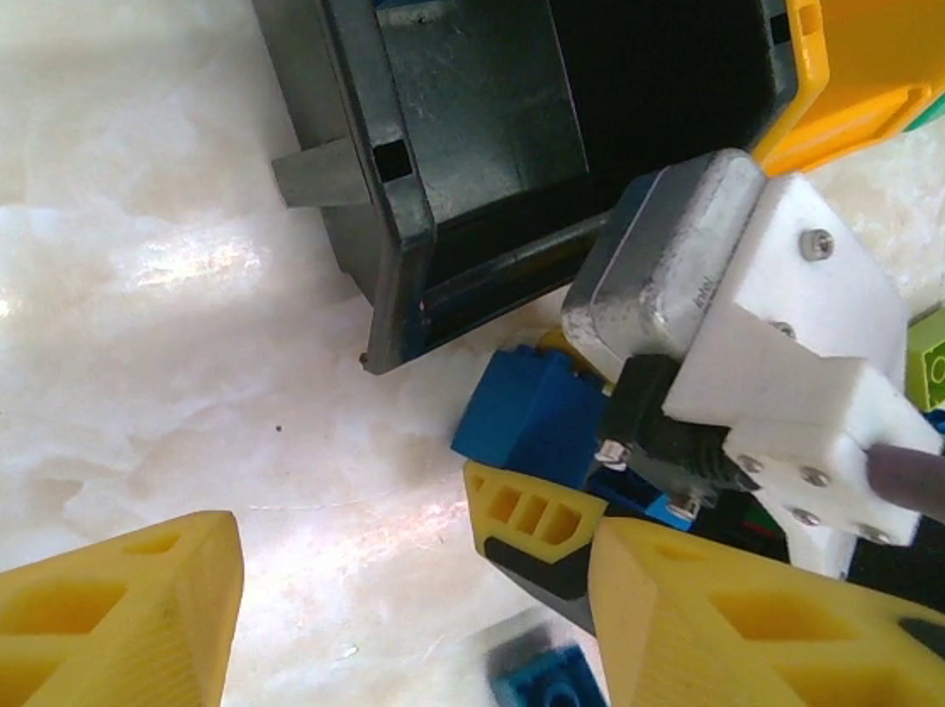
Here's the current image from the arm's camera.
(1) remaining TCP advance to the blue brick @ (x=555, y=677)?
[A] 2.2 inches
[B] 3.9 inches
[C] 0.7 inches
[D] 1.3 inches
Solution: [B] 3.9 inches
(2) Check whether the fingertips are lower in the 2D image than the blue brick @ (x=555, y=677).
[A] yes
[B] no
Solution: [B] no
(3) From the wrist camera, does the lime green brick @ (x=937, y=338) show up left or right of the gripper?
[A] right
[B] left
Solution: [A] right
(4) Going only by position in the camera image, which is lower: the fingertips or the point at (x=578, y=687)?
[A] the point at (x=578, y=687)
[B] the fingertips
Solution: [A] the point at (x=578, y=687)
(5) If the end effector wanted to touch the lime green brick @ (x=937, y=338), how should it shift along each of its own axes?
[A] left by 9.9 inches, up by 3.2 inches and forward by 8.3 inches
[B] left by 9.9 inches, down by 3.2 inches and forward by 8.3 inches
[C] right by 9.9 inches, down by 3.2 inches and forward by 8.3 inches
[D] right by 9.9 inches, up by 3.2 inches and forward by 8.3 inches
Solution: [C] right by 9.9 inches, down by 3.2 inches and forward by 8.3 inches
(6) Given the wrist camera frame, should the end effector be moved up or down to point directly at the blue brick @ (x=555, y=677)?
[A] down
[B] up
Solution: [A] down
